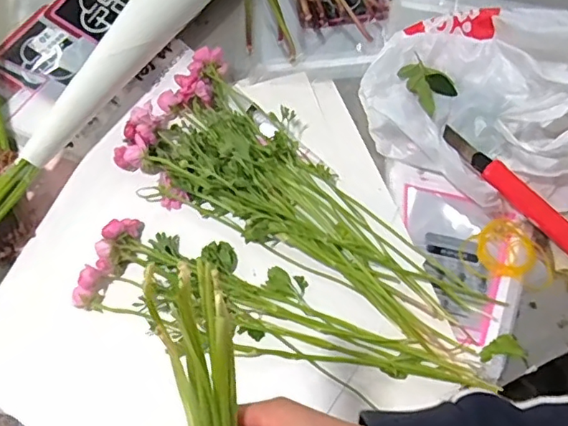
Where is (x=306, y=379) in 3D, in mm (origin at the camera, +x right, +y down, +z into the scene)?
(24, 178, 578)

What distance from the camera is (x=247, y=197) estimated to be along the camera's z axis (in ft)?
1.984

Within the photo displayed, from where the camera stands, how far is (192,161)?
0.626m

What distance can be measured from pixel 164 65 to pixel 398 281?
0.407 metres

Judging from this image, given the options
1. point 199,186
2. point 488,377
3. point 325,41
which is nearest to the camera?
point 488,377

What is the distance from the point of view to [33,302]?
0.618 m

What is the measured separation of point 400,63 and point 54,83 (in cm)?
44.6

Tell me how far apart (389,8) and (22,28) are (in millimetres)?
508

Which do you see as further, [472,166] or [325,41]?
[325,41]

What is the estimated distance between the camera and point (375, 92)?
0.671 meters

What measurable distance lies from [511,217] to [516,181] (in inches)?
1.78

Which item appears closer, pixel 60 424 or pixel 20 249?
pixel 60 424

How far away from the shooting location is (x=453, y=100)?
667 millimetres

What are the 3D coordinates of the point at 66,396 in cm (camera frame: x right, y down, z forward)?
(-23.5, 19.9, 58.4)

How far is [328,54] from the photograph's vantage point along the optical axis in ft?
2.403

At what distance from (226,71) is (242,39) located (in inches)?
3.26

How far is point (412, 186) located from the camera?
2.129ft

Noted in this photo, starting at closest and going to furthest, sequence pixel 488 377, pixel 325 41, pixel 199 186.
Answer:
pixel 488 377
pixel 199 186
pixel 325 41

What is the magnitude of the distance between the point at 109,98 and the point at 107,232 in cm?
18.9

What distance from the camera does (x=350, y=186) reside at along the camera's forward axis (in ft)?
2.111

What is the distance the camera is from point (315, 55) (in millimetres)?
729

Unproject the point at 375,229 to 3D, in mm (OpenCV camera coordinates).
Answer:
(106, 20, 626)

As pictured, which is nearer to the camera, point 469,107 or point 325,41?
point 469,107
